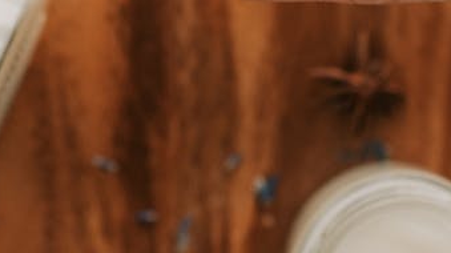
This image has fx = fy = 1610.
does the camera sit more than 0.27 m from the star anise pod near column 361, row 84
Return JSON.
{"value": true}
